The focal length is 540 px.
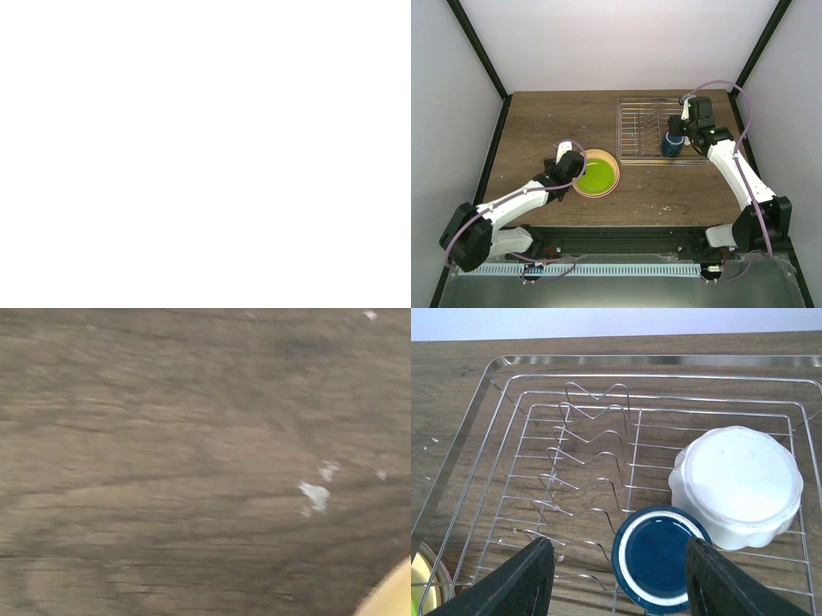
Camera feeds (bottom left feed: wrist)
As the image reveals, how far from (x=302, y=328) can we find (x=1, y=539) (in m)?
0.193

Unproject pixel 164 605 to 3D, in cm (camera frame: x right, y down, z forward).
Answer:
(-1.7, 6.1, 22.7)

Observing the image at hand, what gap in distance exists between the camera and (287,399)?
278mm

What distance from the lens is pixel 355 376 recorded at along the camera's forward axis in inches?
11.06

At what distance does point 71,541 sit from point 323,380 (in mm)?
150

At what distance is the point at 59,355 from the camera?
317 mm

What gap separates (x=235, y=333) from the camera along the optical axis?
1.015 ft

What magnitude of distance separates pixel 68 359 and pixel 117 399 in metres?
0.046

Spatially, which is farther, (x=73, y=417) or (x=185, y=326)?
(x=185, y=326)

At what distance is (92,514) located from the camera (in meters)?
0.256

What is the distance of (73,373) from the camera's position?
308 millimetres

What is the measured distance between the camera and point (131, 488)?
261 mm

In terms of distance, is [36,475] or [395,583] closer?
[395,583]

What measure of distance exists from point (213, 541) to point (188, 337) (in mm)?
129

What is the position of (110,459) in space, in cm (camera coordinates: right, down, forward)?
(-4.7, -0.1, 27.2)

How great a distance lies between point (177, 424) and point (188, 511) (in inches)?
2.01

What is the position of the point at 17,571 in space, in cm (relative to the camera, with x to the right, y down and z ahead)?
(-8.5, 4.9, 24.5)

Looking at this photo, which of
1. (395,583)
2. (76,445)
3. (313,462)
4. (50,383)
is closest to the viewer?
(395,583)

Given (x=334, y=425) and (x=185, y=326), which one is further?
(x=185, y=326)

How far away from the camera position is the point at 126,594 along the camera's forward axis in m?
0.232

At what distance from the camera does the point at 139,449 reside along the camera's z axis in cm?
27.3

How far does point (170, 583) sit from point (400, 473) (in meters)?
0.116

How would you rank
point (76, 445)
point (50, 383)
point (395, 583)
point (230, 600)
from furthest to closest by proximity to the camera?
point (50, 383) > point (76, 445) > point (230, 600) > point (395, 583)
